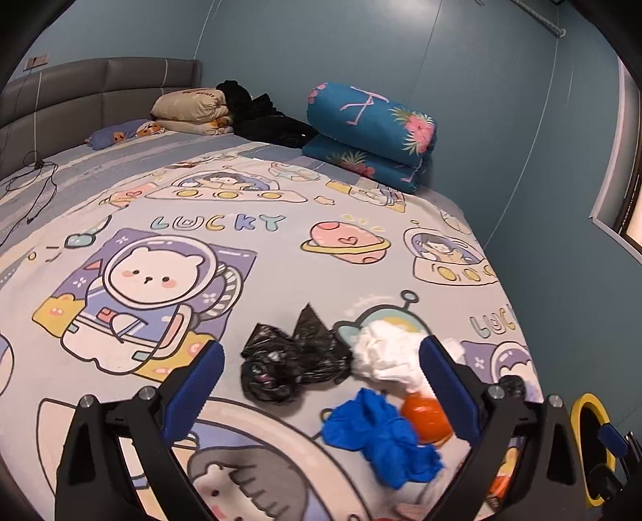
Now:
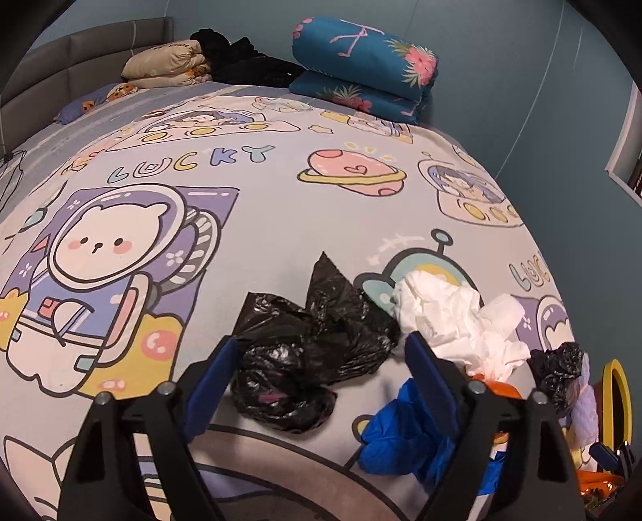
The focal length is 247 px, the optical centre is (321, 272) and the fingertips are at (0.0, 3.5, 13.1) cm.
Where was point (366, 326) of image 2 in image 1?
[332, 353]
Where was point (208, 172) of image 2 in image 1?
[233, 235]
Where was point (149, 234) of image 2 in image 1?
[189, 277]
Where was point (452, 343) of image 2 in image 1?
[393, 368]
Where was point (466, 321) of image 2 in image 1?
[409, 355]
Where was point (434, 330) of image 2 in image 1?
[379, 357]
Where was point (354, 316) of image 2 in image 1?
[325, 346]
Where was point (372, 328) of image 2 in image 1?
[336, 355]
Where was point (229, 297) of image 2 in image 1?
[246, 327]
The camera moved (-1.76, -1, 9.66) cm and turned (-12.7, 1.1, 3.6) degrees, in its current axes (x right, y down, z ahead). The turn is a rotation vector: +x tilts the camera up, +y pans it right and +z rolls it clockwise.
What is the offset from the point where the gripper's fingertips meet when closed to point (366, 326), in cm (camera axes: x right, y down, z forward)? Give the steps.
Same point in image 1: (332, 353)
Lens distortion: small
With the camera's turn undone = (332, 353) rotated by (12.7, -1.1, -3.6) degrees = (330, 295)
Shift in x = 330 - 366 = -36 px
Pixels from centre = 330 - 321 = 9 px
Depth = (focal length * move right - pixels from centre * move ahead) / shift = (247 * (-1.76) - 9 * 9.66) / (-36) = (-434.72 - 86.94) / (-36) = -521.66 / (-36) = 14.5 cm
Right of the camera: about 2.8 cm
Down from the camera: about 3.2 cm
Offset = (right, down, depth) - fingertips = (2.8, 3.2, 14.5) - (0.0, 3.5, 13.1) = (2.8, -0.3, 1.4) cm
Between the fingers? maybe
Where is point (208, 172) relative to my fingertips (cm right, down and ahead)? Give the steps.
Same point in image 1: (233, 235)
Lens distortion: too large to triangulate
Depth: about 27.3 cm
Right of the camera: about -14.4 cm
Down from the camera: about -12.8 cm
Offset = (right, down, depth) - fingertips = (-14.4, -12.8, 27.3) - (0.0, 3.5, 13.1) = (-14.4, -16.3, 14.2) cm
Between the fingers? no
